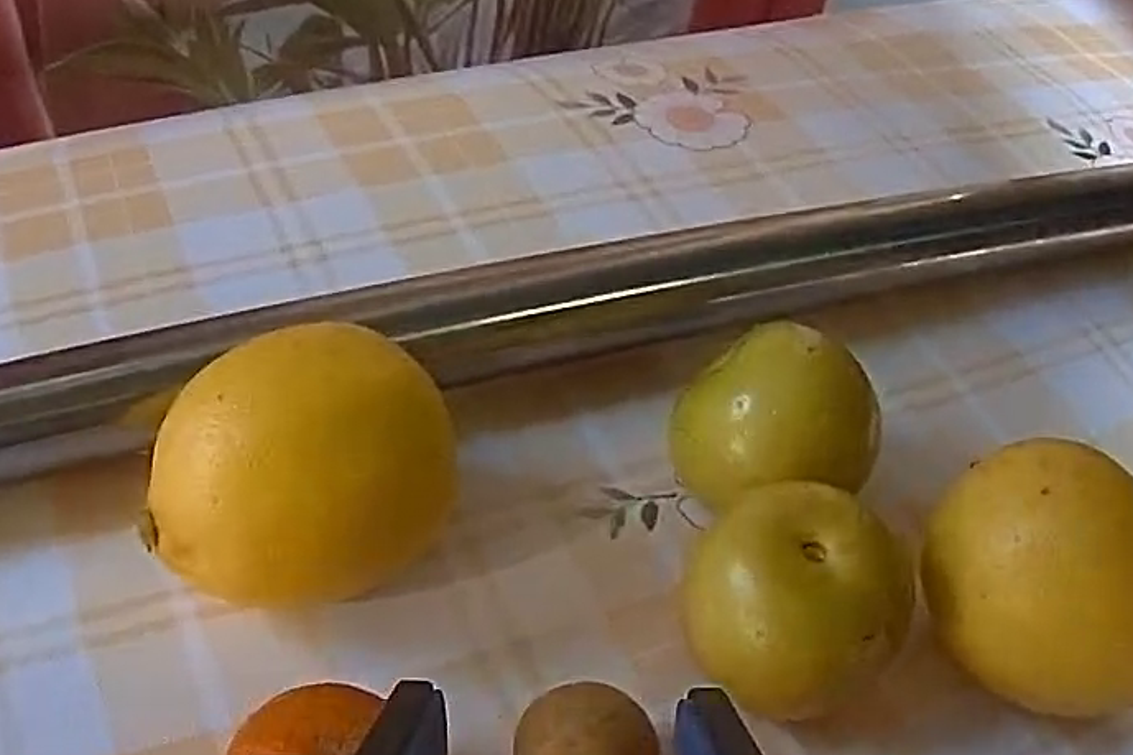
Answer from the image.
Operator: Locate the big yellow lemon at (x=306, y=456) in 3D relative to the camera. Output x, y, z in cm, where the axes are x right, y down, z forward.
Robot: -4.5, 0.7, 22.4
